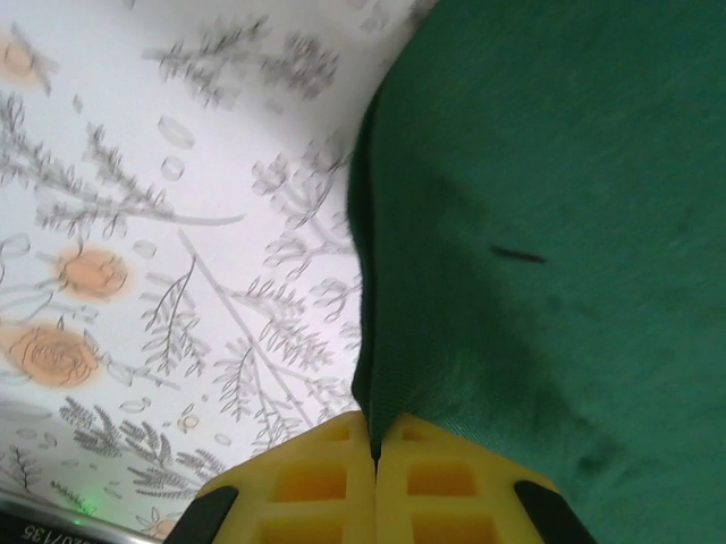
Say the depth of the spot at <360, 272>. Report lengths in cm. 16.8cm
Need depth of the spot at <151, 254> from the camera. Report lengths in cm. 15.2cm
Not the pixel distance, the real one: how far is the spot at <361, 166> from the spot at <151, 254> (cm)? 7.9cm
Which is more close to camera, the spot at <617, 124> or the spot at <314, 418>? The spot at <617, 124>
